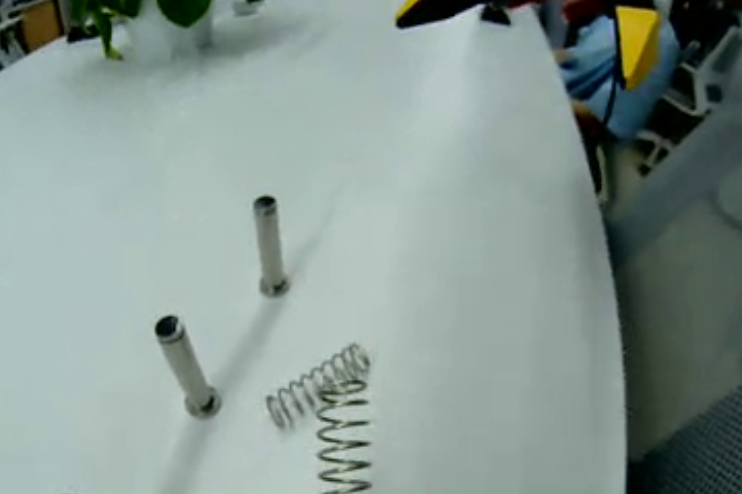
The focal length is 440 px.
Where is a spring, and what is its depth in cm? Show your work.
Position in the image: (292, 399)
Opposite edges: (271, 414), (368, 355)
Span in pixels = √((368 − 271)² + (414 − 355)²) = 114 px
True span ≈ 5.7 cm
Depth = focal length × true span ÷ span in pixels = 440 × 5.7 ÷ 114 = 22.0 cm
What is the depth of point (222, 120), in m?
0.396
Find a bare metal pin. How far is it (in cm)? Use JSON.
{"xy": [201, 397], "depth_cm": 19.2}
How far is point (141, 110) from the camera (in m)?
0.426
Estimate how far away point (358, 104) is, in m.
0.422
